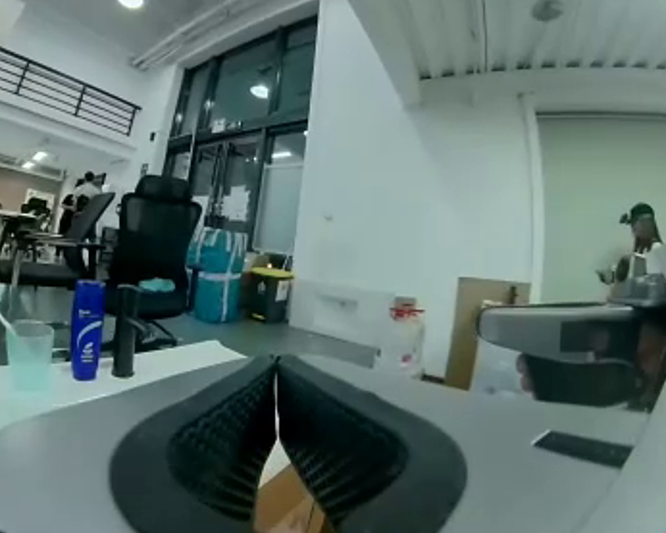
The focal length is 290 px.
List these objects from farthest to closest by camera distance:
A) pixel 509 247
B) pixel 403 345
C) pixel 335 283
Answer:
1. pixel 335 283
2. pixel 509 247
3. pixel 403 345

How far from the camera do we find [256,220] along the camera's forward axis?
390.0 cm

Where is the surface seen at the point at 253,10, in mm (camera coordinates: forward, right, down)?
(3549, -1145, -4220)

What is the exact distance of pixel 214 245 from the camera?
2.485 meters

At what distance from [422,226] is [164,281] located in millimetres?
2215

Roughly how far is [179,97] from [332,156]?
4137mm

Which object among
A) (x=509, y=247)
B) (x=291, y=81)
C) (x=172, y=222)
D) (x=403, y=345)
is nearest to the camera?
(x=172, y=222)

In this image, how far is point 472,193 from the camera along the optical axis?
2530 millimetres

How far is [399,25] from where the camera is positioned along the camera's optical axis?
5.578 feet

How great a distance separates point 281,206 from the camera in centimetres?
376.0

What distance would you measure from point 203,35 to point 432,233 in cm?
531.8

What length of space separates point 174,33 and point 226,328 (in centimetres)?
543.2

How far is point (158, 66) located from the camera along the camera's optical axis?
462.7cm

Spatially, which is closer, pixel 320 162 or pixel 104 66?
pixel 320 162

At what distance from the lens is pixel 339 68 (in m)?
3.024

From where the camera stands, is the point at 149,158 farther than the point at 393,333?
Yes

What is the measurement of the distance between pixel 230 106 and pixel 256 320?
3704 millimetres

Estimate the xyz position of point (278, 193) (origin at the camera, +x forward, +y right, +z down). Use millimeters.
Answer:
(3797, -728, -988)

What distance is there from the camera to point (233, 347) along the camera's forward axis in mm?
2103

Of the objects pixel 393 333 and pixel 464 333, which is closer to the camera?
pixel 393 333

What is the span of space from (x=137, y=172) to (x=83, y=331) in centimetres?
582.4

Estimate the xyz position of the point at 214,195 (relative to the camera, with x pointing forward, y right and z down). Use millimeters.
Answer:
(4150, -1824, -1089)

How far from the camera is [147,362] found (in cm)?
52.2
